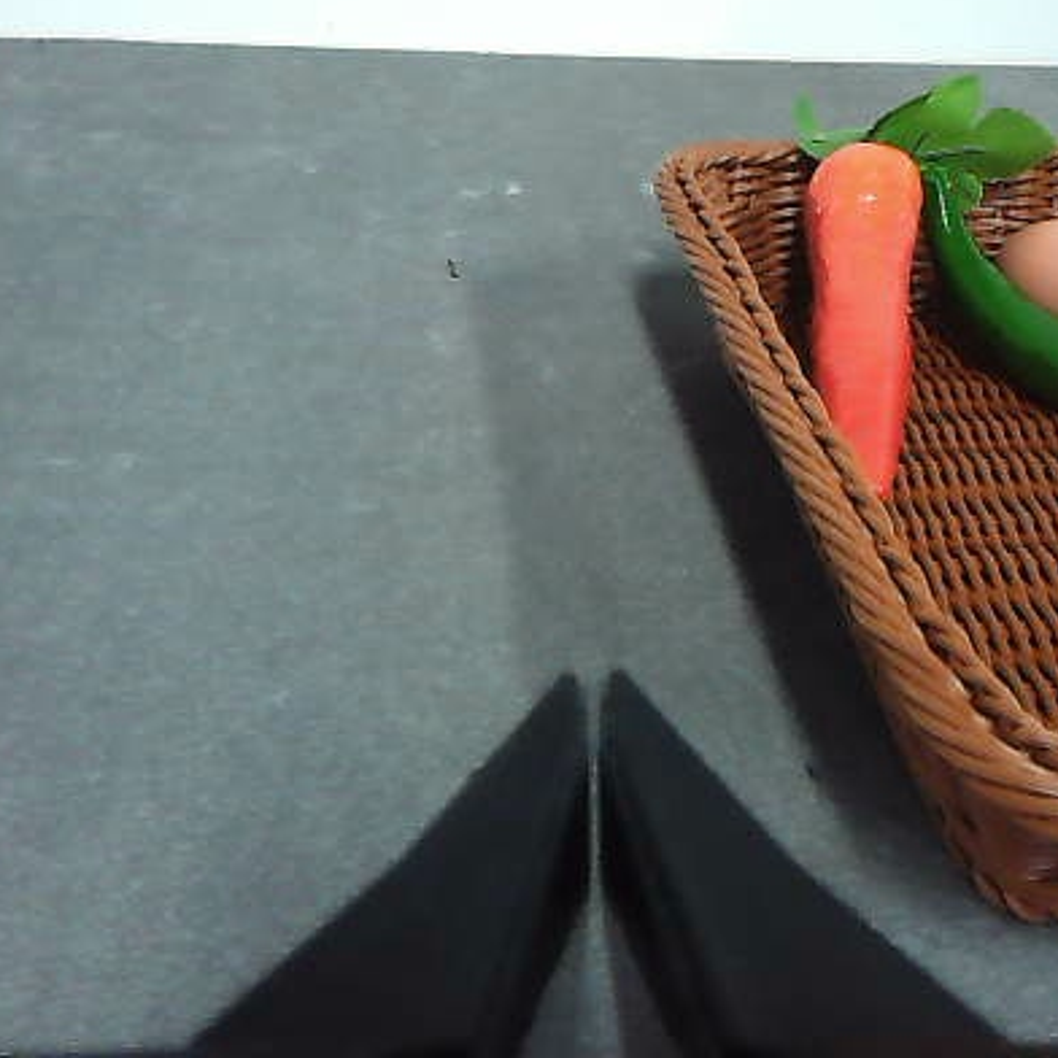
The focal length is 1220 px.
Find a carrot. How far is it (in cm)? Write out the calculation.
Position in the image: (865, 192)
Opposite edges: (814, 314), (908, 320)
Apparent size = sqrt((908 - 814)^2 + (320 - 314)^2) = 94 px
True size ≈ 2.8 cm
Depth = focal length * true size / apparent size = 1220 * 2.8 / 94 = 36.3 cm
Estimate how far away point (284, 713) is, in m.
0.281
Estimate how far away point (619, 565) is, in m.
0.332
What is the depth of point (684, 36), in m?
0.731
